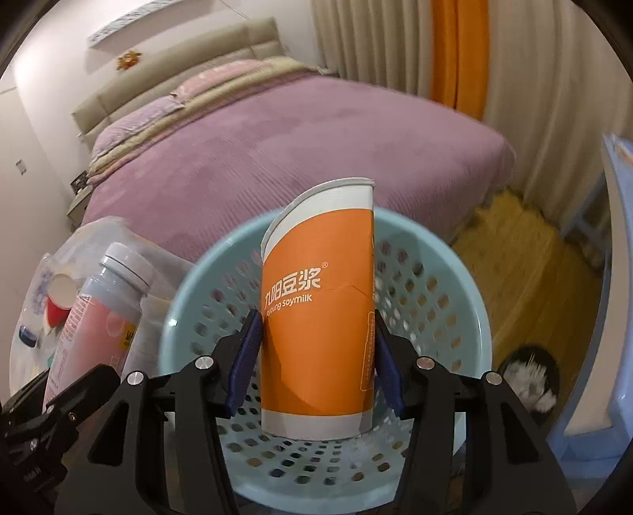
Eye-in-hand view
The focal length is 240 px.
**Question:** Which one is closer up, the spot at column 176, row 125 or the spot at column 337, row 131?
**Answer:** The spot at column 337, row 131 is closer.

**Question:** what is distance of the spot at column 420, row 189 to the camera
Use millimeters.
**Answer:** The spot at column 420, row 189 sits about 522 mm away.

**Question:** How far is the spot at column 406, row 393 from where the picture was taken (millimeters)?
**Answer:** Roughly 65 mm from the viewpoint.

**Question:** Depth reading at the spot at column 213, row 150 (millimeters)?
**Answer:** About 797 mm from the camera.

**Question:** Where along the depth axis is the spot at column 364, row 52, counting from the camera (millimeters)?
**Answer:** The camera is 1416 mm from the spot at column 364, row 52.

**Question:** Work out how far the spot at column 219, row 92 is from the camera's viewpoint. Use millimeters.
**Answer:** Its depth is about 1164 mm.

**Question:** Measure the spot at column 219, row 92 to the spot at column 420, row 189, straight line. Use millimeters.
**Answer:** About 1359 mm.

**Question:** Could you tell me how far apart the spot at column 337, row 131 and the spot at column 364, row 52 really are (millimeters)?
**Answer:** It's about 1458 mm.

